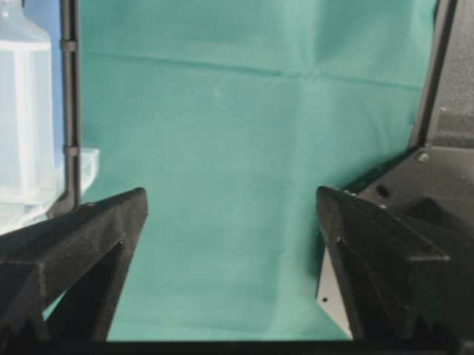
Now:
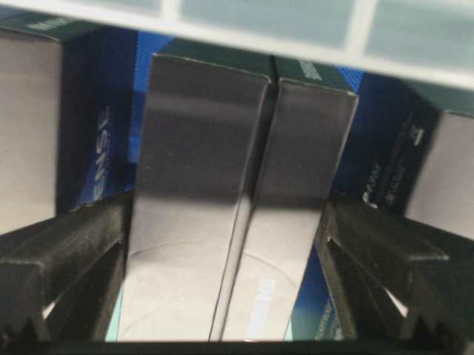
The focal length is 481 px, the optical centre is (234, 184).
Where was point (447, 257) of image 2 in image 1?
on the gripper
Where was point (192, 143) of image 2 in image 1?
out of view
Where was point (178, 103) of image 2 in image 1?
out of view
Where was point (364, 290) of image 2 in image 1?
on the gripper
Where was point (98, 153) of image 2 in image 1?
out of view
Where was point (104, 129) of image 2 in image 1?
out of view
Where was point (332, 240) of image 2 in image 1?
on the gripper
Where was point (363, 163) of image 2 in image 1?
out of view
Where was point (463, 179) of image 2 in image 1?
out of view
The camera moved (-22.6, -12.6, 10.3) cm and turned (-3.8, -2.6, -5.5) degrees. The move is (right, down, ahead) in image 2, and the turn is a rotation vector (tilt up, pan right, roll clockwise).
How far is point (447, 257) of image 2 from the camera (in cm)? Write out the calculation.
In image 1: it moves with the camera, so can't triangulate
Estimated depth ≈ 9.0 cm
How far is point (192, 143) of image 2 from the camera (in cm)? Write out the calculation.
In image 1: out of view, so can't triangulate
Estimated depth ≈ 12.9 cm
